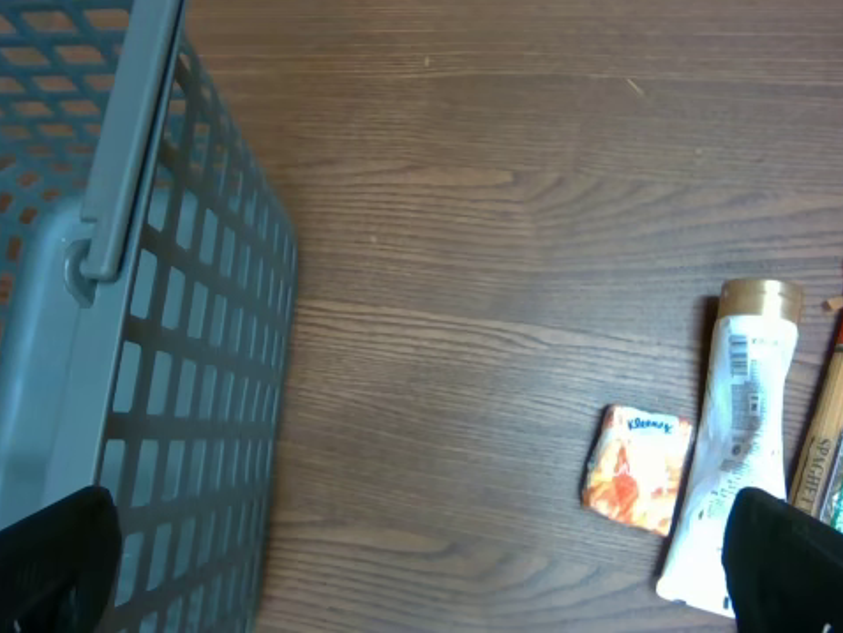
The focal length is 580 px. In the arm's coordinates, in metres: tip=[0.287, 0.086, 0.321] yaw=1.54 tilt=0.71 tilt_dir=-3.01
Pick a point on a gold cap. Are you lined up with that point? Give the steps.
Gold cap: at (753, 297)
Going straight down, the gripper lands at: (473, 472)
Error right in the image ~ 0.183 m
Error up in the image ~ 0.112 m
Image right, in the arm's axes = (cos(yaw), sin(yaw)) = (cos(1.54), sin(1.54)) = (0.031, 1.000)
Image up, in the arm's axes = (-sin(yaw), cos(yaw)) = (-1.000, 0.031)
Move = error right * image right + error up * image up = 0.183 * (0.031, 1.000) + 0.112 * (-1.000, 0.031) = (-0.106, 0.186) m
New position = tip + move = (0.287, 0.086) + (-0.106, 0.186) = (0.181, 0.272) m
Length of the move = sqrt((-0.106)**2 + 0.186**2) = 0.214 m
Lined up (within 0.02 m)? 0.214 >= 0.02, so no
